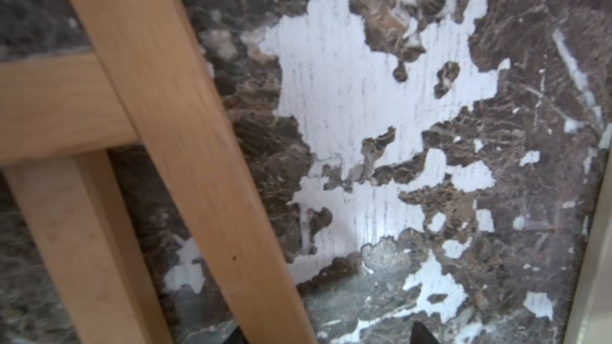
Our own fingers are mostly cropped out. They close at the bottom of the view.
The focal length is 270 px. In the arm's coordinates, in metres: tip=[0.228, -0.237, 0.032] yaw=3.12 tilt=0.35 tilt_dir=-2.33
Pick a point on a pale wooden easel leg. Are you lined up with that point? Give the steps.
Pale wooden easel leg: pixel (67, 194)
Going straight down, the gripper lands at: (318, 295)
Offset right in the image ≈ -0.073 m
Offset up in the image ≈ 0.051 m
Image right, in the arm's axes = (cos(yaw), sin(yaw)) = (cos(3.12), sin(3.12)) = (-1.000, 0.022)
Image up, in the arm's axes = (-sin(yaw), cos(yaw)) = (-0.022, -1.000)
Move = offset right × image right + offset up × image up = -0.073 × (-1.000, 0.022) + 0.051 × (-0.022, -1.000) = (0.072, -0.053) m
New position = tip + move = (0.228, -0.237) + (0.072, -0.053) = (0.300, -0.290) m
Length of the move = √(0.072² + (-0.053)²) = 0.089 m
Lined up (within 0.02 m)? 0.089 ≥ 0.02, so no
